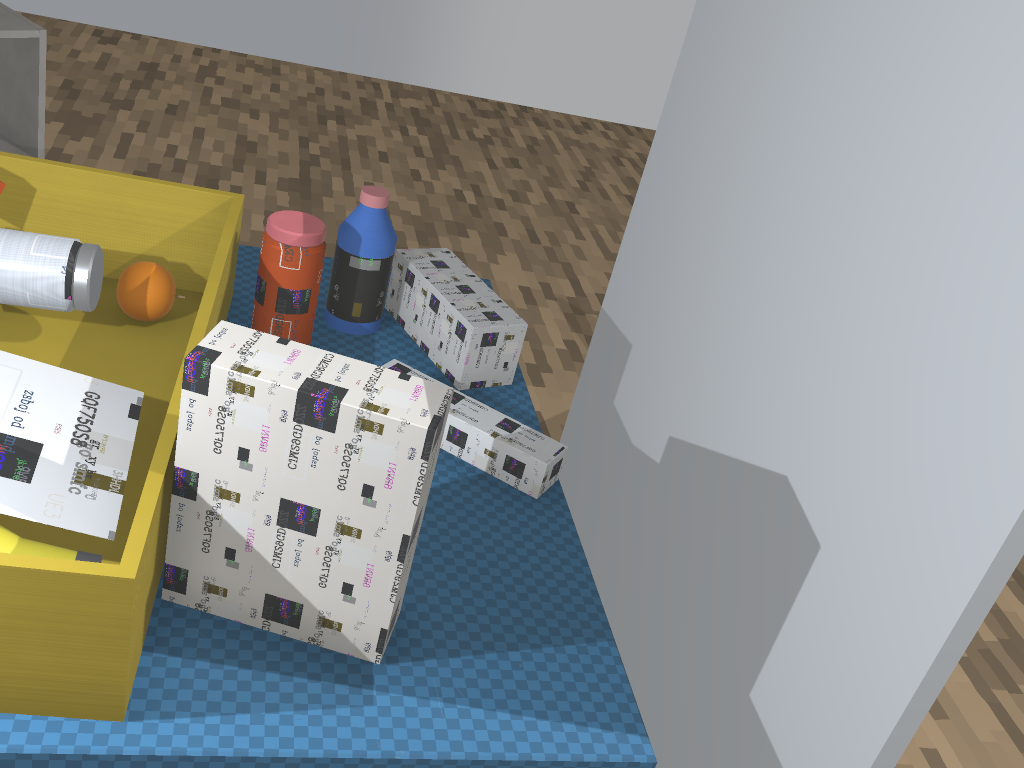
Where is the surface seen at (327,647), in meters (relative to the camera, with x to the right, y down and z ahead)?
(-0.132, 0.189, 0.766)

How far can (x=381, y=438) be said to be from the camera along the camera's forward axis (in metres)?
0.675

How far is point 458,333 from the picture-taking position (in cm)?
110.9

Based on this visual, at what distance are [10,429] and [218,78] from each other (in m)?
4.275

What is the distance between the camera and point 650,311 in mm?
1278

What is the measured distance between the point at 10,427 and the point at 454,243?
3.022 meters

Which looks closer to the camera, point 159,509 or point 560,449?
point 159,509

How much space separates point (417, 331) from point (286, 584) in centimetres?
48.3

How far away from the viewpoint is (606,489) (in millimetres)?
1353

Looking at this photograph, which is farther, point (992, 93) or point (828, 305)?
point (828, 305)

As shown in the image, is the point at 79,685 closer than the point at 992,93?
Yes

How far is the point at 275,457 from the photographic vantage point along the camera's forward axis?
0.695m

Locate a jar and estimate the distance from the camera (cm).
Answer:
(49,271), 94.1 cm

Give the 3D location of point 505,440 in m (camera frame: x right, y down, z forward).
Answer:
(-0.006, 0.052, 0.985)

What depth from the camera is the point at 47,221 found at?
3.628ft

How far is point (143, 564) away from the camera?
2.141 feet

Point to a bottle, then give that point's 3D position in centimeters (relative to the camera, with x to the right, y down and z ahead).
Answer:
(361, 266), at (-15.9, -12.4, 112.9)

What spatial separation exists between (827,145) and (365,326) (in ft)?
1.698

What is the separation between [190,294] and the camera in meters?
1.156
